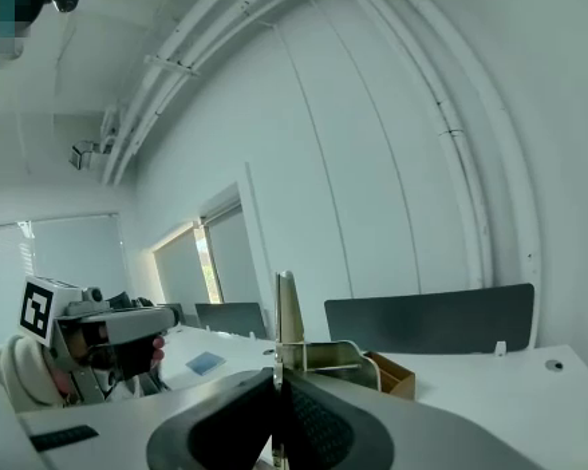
- camera range to the container at 395,375: 0.45 m
- depth reading for the surface at 188,245: 1.90 m
- range delta the surface at 190,177 minus the surface at 243,350: 0.57 m
